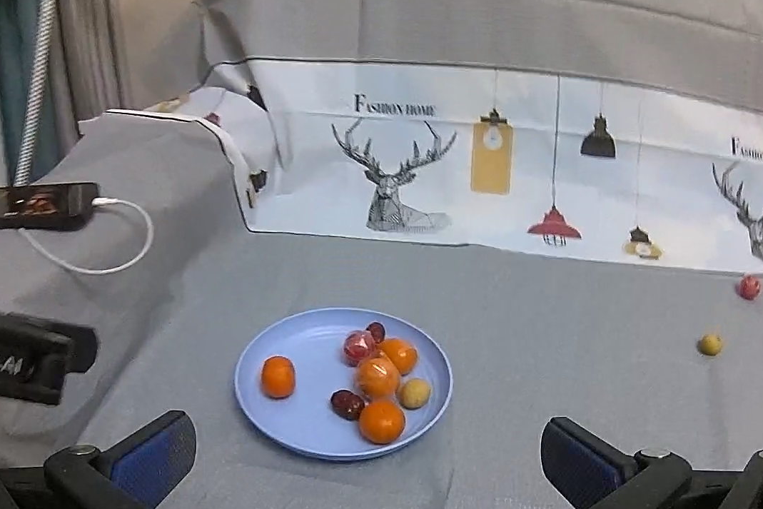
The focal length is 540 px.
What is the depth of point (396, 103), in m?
0.784
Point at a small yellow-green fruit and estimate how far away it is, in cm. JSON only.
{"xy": [415, 392], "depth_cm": 46.3}
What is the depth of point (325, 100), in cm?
78.5
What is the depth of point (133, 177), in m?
0.535
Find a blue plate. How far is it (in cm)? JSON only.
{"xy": [300, 421], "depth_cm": 45.4}
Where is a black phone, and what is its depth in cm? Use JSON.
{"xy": [62, 205], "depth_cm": 44.4}
